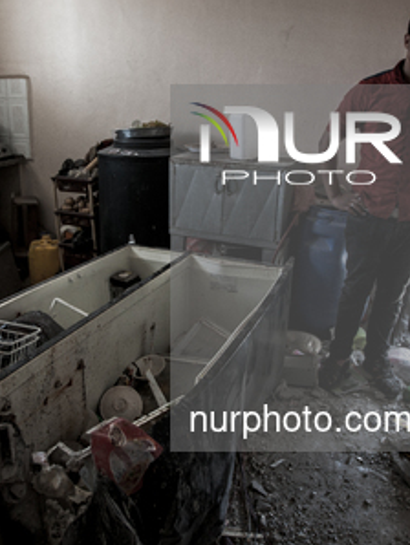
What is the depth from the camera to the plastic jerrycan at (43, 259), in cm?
400.0
